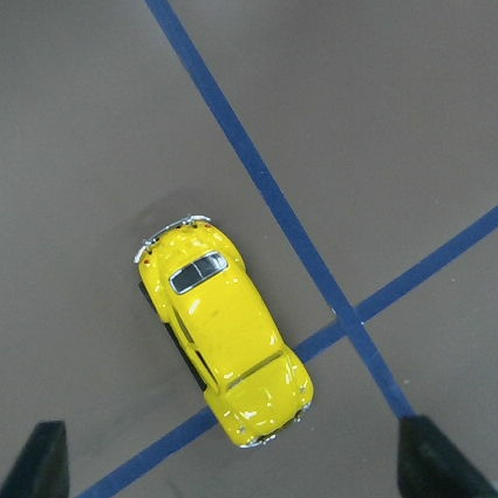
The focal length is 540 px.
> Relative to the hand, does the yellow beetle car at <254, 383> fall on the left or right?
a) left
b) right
b)
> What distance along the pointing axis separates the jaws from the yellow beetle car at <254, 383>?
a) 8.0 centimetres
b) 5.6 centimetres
a)
